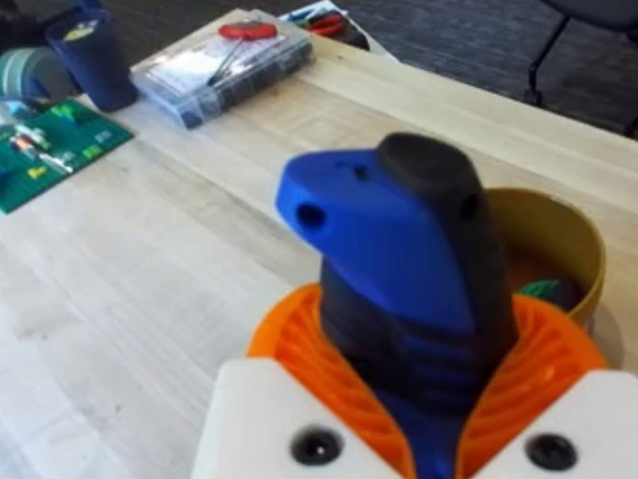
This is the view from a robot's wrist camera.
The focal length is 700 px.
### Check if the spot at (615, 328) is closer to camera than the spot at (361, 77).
yes

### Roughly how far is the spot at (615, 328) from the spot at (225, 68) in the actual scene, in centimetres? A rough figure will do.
55 centimetres

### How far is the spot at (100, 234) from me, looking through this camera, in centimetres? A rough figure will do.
72 centimetres

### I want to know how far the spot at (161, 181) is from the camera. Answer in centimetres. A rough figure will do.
76 centimetres

